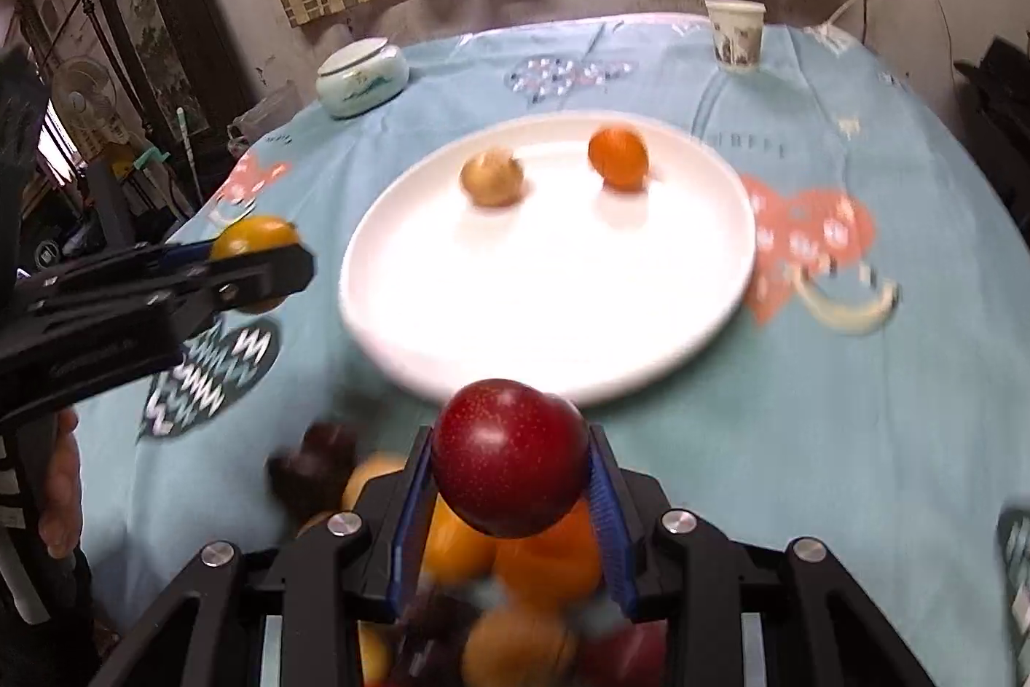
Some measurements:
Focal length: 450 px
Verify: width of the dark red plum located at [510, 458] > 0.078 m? no
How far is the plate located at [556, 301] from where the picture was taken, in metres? about 0.252 m
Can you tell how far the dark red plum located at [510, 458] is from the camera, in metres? about 0.093 m
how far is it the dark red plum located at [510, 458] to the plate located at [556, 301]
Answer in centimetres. about 16.6 cm
